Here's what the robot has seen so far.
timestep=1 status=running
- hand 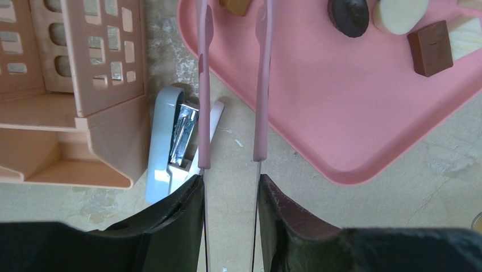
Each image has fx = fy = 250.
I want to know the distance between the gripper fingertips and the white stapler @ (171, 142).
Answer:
70mm.
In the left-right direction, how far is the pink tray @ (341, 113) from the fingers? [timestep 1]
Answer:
92mm to the right.
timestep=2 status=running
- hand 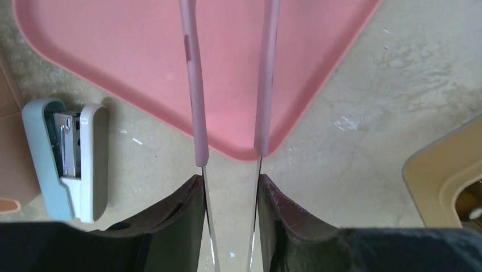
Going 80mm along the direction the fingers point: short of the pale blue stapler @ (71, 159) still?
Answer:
No.
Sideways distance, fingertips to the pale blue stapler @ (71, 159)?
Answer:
128mm to the left.
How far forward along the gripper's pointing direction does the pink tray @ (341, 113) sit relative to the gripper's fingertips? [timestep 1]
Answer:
77mm.
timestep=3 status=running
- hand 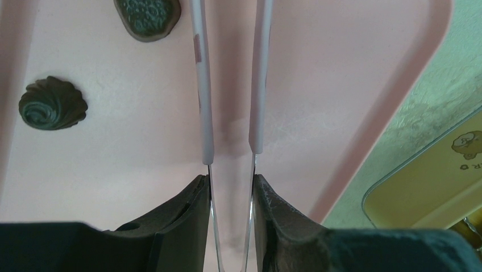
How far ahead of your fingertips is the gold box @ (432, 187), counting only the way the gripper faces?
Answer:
9mm.
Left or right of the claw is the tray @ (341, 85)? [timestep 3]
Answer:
Right.
